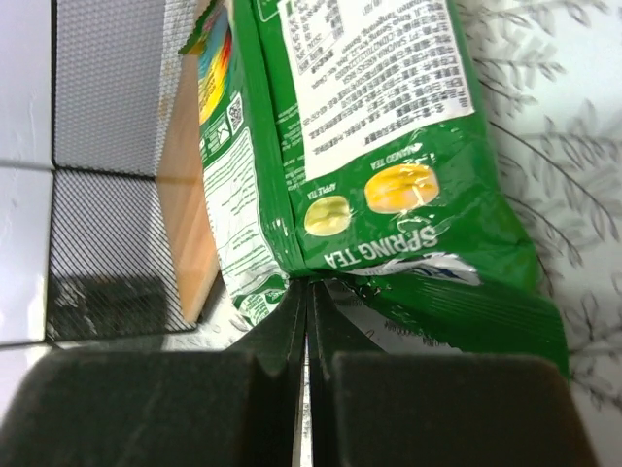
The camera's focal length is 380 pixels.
what's the real distance the spot near column 186, row 234 to the green Spring Tea candy bag near column 389, row 146
Use cm. A rough figure will do.
Approx. 21 cm.
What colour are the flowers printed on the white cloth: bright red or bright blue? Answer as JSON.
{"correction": "The printed pattern is neither red nor blue; it is grey leafy sprigs"}
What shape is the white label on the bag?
Roughly rectangular
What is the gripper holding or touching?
The edge of the green Spring Tea bag
